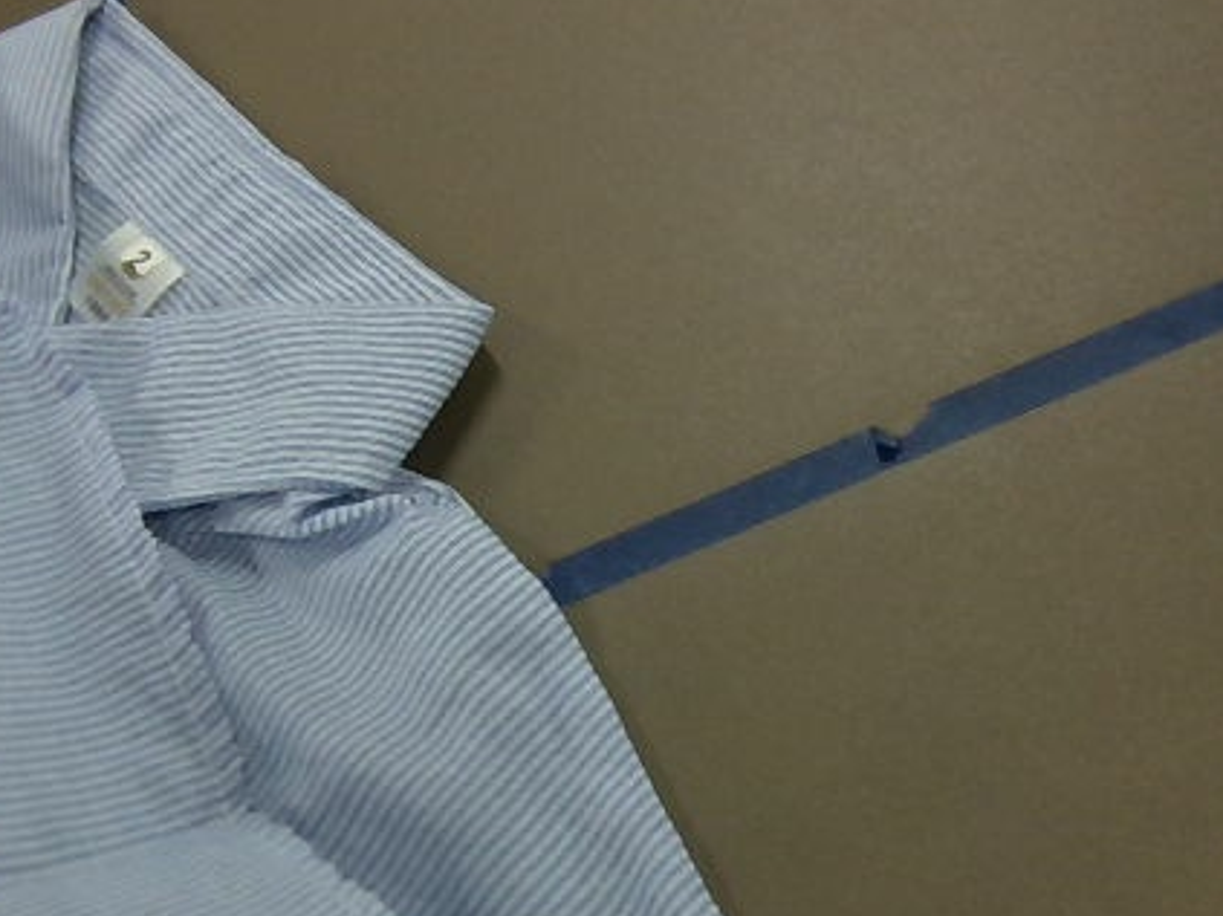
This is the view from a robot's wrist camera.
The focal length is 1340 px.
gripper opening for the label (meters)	0.024
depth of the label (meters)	0.311
